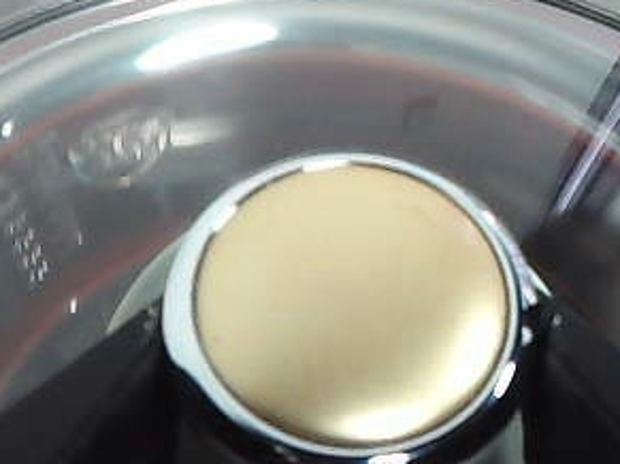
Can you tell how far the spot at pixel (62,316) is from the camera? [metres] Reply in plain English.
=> The spot at pixel (62,316) sits 0.194 m from the camera.
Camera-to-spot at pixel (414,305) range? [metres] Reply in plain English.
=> The distance from the camera to the spot at pixel (414,305) is 0.111 m.
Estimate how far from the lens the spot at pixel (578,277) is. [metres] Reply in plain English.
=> Along the camera's viewing axis, the spot at pixel (578,277) is 0.187 m out.
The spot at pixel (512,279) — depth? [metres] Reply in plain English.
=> Seen from the camera, the spot at pixel (512,279) lies at a depth of 0.113 m.
